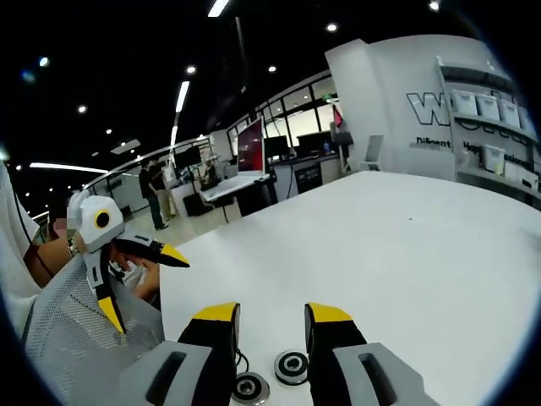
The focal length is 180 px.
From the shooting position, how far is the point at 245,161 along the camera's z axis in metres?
0.841

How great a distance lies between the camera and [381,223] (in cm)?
39.9

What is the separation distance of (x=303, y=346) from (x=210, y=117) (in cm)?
521.5

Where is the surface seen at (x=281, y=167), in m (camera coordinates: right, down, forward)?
(0.111, -0.593, 2.100)

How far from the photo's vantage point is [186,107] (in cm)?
322.1

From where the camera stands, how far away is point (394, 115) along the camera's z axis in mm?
1594

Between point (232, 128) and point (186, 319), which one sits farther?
point (232, 128)

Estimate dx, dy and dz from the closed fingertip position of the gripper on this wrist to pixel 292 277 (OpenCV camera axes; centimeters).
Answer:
(3.0, 4.6, 18.0)

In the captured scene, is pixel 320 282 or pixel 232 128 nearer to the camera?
pixel 320 282

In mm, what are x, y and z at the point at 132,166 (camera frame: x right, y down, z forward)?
(-4195, -1499, 3988)

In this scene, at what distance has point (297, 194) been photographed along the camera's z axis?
2224 mm

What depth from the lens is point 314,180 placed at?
2.288 meters

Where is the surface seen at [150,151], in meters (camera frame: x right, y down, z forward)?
(-3.816, -2.009, 4.360)

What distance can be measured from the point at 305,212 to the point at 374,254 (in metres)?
0.299

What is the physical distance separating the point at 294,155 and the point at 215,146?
124.74 inches

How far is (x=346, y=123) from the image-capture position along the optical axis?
2156 mm

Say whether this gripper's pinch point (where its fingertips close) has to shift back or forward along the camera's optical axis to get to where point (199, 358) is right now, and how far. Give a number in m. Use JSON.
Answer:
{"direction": "back", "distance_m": 0.077}

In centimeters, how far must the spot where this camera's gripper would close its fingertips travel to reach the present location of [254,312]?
14.9

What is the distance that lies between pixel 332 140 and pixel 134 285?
8.826 ft

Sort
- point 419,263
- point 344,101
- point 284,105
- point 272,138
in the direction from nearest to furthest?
1. point 419,263
2. point 344,101
3. point 272,138
4. point 284,105

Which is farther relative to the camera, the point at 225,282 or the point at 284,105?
the point at 284,105

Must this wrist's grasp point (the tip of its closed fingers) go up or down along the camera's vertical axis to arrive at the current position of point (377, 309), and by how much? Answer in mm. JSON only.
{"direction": "down", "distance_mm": 67}

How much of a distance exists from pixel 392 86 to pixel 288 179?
193.3 cm

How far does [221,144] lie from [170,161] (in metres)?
1.614

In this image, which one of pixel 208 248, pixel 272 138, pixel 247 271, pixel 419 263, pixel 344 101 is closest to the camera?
pixel 419 263

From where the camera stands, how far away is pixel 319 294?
0.823 ft

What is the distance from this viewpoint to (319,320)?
0.252 ft
